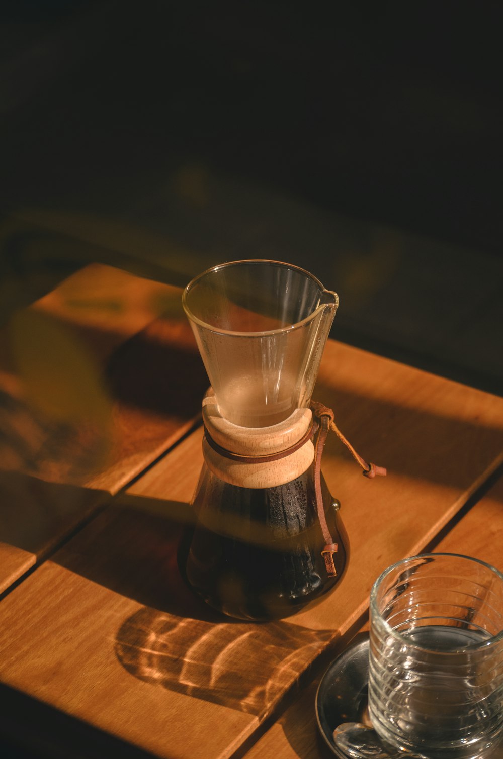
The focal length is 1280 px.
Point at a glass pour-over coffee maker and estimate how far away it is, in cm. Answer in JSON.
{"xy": [262, 443], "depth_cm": 76.4}
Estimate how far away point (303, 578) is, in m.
0.812
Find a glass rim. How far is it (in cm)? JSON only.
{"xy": [254, 263], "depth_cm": 79.6}
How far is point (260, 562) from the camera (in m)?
0.798
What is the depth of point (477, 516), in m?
0.883
